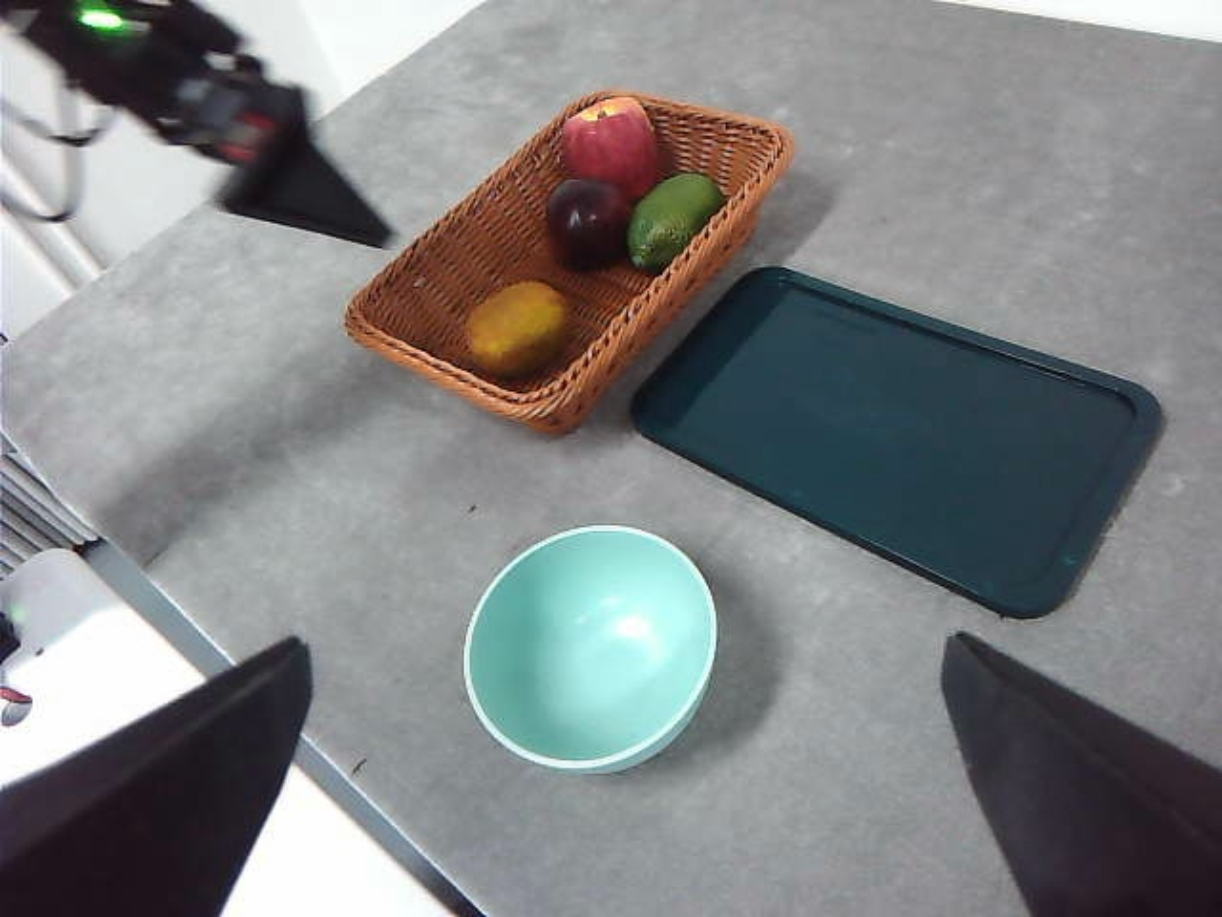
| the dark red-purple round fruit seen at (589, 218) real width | 5.3 cm |
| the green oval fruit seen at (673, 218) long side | 7.3 cm |
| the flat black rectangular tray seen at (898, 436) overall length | 26.9 cm |
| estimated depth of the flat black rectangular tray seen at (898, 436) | 49.0 cm |
